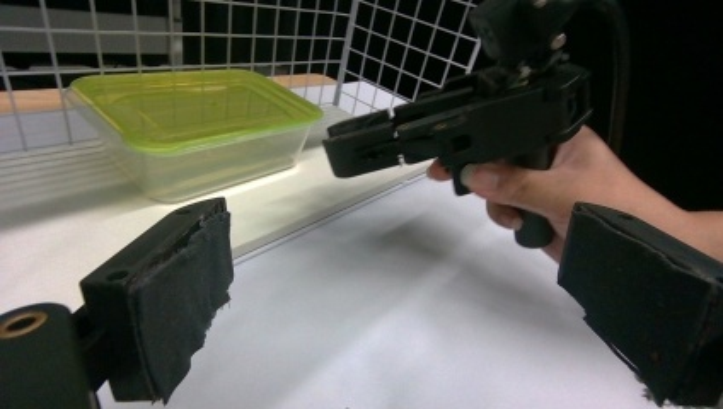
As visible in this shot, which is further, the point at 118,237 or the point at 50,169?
the point at 50,169

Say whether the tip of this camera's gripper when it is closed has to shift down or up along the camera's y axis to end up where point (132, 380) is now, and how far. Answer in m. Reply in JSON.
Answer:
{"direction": "down", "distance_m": 0.023}

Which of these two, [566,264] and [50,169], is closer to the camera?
[566,264]

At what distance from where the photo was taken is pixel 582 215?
8.6 centimetres

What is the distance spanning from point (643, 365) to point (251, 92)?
13.14 inches

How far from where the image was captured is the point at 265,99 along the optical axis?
1.060ft

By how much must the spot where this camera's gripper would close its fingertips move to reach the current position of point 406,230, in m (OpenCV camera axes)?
(0.028, 0.014, 0.196)

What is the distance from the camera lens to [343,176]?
219 millimetres

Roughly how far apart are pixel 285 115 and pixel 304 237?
0.340ft

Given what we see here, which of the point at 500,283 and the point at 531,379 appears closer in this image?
the point at 531,379

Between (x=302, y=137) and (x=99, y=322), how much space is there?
25.3 cm

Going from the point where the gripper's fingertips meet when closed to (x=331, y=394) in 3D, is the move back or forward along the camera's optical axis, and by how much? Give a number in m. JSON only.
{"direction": "forward", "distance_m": 0.068}

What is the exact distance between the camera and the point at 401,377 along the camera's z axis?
0.198 metres

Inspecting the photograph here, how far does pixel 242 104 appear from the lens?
33.7 centimetres

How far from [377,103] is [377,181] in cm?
24.7

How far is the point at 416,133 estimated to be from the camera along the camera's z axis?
19.1 centimetres

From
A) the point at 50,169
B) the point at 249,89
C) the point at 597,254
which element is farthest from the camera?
the point at 249,89

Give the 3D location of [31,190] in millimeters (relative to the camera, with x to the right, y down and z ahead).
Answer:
(-201, -9, 224)

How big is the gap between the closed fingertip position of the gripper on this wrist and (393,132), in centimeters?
10.4

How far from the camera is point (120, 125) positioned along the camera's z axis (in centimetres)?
21.1

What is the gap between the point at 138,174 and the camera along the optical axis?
23.1cm

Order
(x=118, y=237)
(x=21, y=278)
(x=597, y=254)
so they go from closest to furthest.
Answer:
1. (x=597, y=254)
2. (x=21, y=278)
3. (x=118, y=237)

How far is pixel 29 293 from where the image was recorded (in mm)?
170

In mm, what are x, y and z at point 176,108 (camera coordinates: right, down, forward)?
(-156, -82, 311)

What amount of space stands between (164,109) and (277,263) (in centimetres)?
16.9

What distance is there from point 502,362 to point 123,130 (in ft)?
0.849

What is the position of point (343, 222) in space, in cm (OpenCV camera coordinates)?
(-1.5, 1.4, 30.0)
